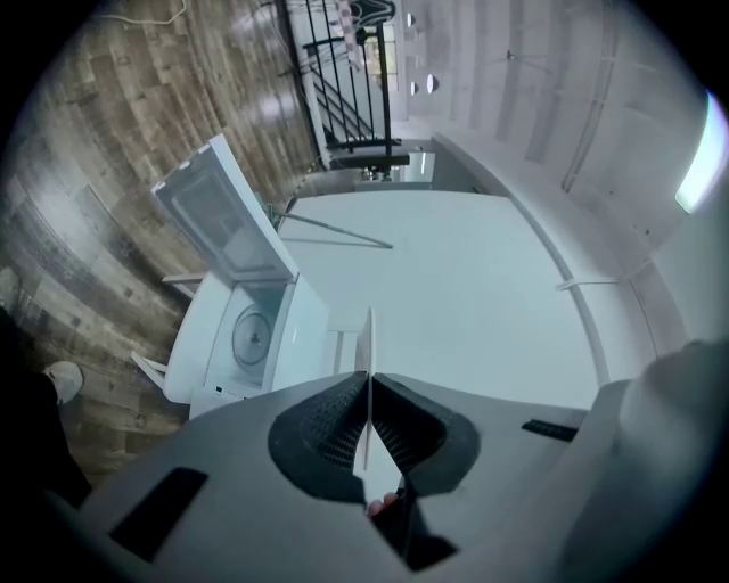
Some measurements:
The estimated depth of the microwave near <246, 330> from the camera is 48 centimetres.
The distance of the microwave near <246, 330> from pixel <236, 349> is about 7 centimetres.
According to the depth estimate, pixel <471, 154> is 178 centimetres from the camera.
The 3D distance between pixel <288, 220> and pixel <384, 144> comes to 188 centimetres.
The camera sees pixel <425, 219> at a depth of 107 centimetres.
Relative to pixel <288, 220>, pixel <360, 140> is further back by 78 centimetres.
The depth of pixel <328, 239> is 103 centimetres.
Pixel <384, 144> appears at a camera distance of 196 centimetres.
